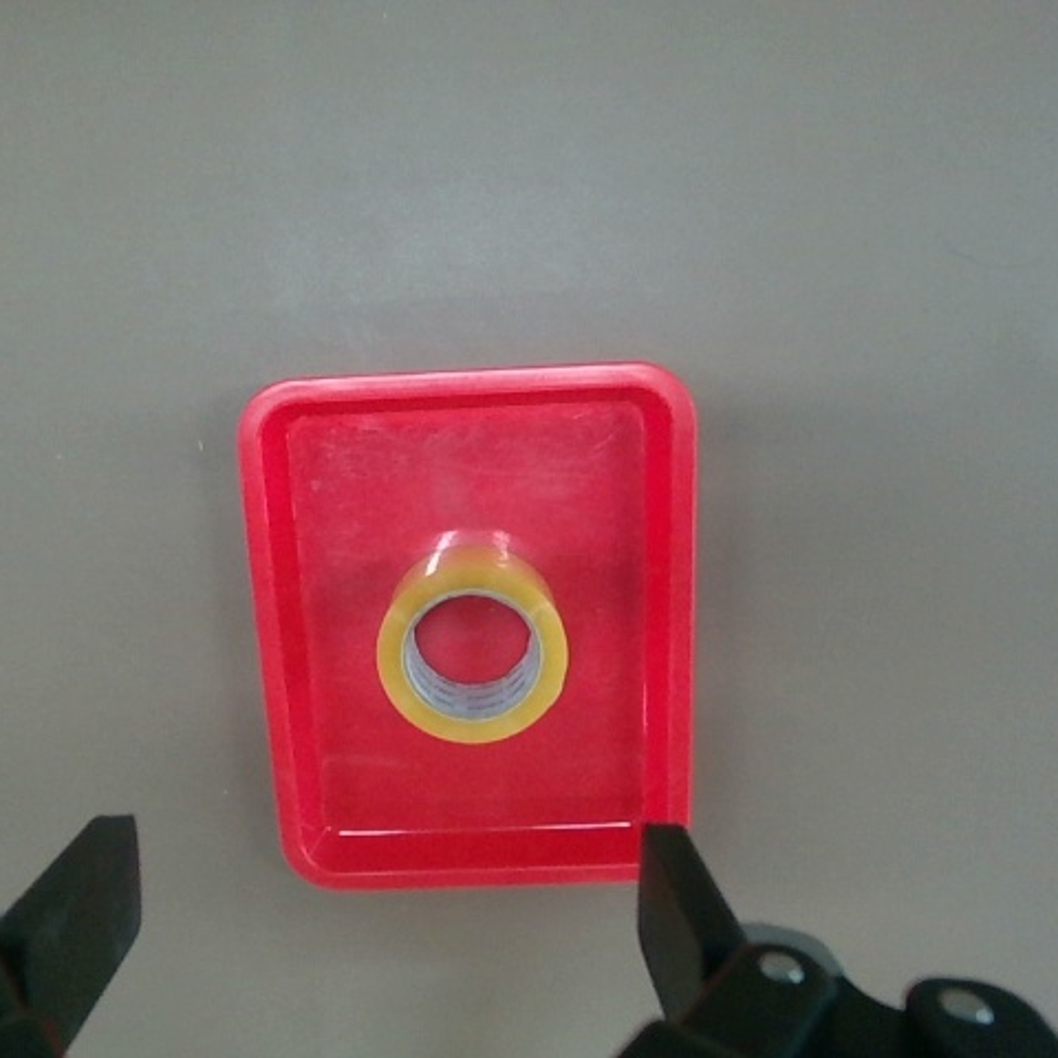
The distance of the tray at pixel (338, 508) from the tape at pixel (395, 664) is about 10.5 centimeters.
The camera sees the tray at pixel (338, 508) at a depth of 53.2 centimeters.
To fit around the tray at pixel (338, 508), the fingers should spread 26.5 centimeters.
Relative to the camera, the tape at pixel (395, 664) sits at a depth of 50.0 centimeters.
